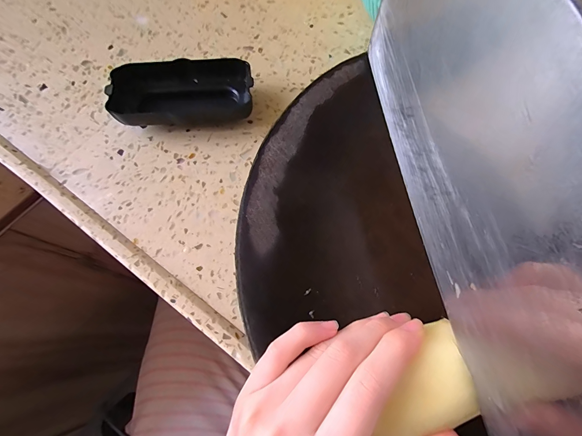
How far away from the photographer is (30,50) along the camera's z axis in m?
0.304

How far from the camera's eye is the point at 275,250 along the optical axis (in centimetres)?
17.6

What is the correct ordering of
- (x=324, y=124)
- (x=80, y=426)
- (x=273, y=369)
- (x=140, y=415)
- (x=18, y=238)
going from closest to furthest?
(x=273, y=369) < (x=324, y=124) < (x=18, y=238) < (x=140, y=415) < (x=80, y=426)

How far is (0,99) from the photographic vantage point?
27.6 cm

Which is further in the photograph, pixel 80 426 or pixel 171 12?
pixel 80 426

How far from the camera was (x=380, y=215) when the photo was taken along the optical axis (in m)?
0.181

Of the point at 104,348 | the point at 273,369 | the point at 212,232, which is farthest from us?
the point at 104,348

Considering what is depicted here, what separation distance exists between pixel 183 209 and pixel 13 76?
21.6cm

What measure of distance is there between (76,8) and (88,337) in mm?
520

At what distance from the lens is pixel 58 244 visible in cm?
39.6

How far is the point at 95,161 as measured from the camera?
255 mm

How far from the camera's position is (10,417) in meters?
0.522

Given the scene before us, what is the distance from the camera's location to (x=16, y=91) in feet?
0.923

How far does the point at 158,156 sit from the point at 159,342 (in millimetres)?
357

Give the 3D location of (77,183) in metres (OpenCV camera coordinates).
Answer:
(-0.169, -0.027, 0.247)

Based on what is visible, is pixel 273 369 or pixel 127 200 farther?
pixel 127 200

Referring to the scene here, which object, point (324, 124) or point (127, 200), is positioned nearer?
point (324, 124)

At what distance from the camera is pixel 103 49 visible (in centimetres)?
29.8

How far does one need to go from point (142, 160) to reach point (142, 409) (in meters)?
0.386

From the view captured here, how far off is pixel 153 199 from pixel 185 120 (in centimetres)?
7.5

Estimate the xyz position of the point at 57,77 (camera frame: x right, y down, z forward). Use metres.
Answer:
(-0.210, -0.126, 0.286)

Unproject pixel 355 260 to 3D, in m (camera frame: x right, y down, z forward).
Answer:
(0.038, 0.025, 0.173)

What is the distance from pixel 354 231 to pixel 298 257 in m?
0.037
